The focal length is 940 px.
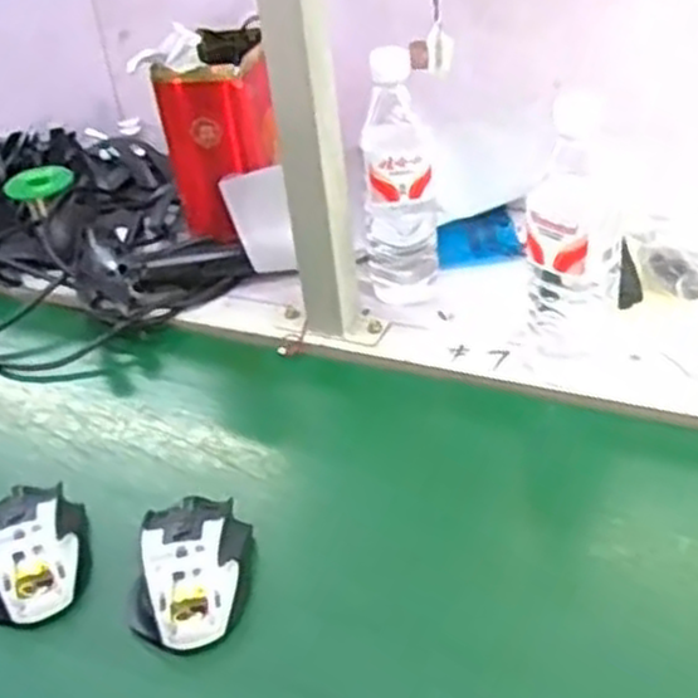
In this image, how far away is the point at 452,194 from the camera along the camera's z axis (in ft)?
3.014

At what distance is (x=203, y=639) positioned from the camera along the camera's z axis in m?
0.586

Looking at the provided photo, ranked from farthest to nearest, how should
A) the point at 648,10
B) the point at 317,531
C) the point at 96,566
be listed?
the point at 317,531, the point at 648,10, the point at 96,566

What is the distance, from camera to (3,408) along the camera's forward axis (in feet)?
2.629

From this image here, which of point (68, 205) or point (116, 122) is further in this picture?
point (116, 122)

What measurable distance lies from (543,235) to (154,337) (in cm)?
39.6

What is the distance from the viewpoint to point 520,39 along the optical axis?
2.832ft

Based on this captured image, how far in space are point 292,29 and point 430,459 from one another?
42.6 cm

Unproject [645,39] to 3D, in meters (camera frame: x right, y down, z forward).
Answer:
(0.270, -0.281, 0.840)

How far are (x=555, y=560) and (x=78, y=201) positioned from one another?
606 millimetres

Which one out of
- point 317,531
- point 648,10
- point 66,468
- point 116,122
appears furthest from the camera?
point 116,122

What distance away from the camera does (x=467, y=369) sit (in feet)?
2.544

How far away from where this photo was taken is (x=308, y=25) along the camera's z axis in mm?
676

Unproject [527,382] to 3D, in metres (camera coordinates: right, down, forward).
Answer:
(0.143, 0.027, 0.754)

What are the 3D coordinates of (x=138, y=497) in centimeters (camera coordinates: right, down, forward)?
(-15.4, 10.9, 70.2)

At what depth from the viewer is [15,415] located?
2.590ft

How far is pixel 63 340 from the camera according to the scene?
892mm

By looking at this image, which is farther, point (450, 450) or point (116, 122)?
point (116, 122)

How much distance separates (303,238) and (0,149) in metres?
0.558

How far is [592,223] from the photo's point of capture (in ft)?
2.156

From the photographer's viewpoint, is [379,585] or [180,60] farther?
[379,585]

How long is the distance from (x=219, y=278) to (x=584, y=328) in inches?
13.82

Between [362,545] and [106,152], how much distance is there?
21.45 inches
